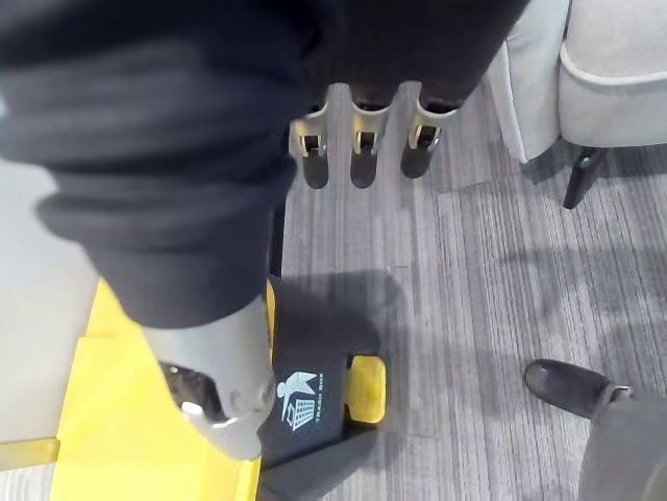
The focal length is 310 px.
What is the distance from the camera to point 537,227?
22.55 inches

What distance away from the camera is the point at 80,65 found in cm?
3.7

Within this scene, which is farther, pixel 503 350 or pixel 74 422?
pixel 503 350

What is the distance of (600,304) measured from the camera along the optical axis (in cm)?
49.6

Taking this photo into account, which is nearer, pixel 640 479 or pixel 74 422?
pixel 640 479

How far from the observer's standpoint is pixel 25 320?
0.415 metres

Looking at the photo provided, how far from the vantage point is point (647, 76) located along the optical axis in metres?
0.259

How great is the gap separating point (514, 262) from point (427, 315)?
18.2cm

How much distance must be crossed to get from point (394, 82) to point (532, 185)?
651mm

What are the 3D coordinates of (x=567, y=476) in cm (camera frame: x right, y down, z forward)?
(35.5, 31.6, 45.6)

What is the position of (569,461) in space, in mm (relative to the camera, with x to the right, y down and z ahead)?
(360, 296, 459)

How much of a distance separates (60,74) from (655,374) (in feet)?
2.194

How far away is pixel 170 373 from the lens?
2.29 inches

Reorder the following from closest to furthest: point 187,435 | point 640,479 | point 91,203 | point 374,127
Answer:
point 91,203
point 374,127
point 640,479
point 187,435

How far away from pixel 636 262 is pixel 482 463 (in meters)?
0.401

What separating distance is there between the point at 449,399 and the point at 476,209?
367mm

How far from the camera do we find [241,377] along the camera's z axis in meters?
0.063

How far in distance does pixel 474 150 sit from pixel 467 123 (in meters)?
0.073

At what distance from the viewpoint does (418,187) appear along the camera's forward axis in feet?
2.355

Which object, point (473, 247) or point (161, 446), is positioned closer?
point (161, 446)

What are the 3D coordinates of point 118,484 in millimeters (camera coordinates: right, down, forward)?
(-197, 212, 297)

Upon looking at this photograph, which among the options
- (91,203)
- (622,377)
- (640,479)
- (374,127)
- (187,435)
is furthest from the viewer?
(622,377)

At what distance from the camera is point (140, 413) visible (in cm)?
31.2
